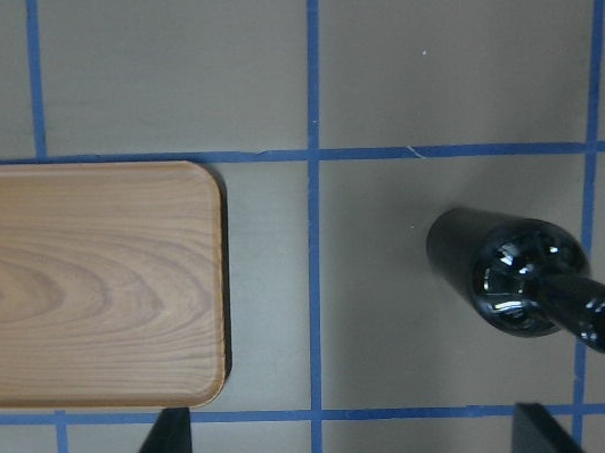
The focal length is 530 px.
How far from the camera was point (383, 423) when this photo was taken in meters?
0.489

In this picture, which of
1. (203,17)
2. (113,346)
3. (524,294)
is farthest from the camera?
(113,346)

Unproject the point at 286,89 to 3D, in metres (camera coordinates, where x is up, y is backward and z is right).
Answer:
(0.119, -0.460, -0.014)

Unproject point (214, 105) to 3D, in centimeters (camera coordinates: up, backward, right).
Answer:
(10.6, -46.4, -7.7)

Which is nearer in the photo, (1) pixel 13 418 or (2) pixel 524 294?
(2) pixel 524 294

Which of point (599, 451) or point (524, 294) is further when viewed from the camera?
point (599, 451)

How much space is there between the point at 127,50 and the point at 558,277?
1.266ft

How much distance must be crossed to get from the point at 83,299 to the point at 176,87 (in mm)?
210

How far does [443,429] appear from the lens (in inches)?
19.22

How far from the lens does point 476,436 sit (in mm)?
488

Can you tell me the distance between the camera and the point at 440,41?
1.483 feet

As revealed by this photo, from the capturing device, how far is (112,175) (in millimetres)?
472

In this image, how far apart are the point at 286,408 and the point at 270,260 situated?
0.460 ft

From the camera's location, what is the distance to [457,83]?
45.5 centimetres

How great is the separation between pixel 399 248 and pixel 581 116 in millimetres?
193

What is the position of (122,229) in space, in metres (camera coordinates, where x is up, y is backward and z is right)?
(-0.003, -0.476, -0.161)

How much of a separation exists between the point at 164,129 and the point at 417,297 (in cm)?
27.1

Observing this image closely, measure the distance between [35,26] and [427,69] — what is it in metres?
0.342

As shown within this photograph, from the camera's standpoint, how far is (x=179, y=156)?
469 millimetres

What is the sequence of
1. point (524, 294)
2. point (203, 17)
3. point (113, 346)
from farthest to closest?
point (113, 346) → point (203, 17) → point (524, 294)

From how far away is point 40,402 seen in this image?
1.625 ft

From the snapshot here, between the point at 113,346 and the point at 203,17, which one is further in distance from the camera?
the point at 113,346

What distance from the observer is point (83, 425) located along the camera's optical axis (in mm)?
497
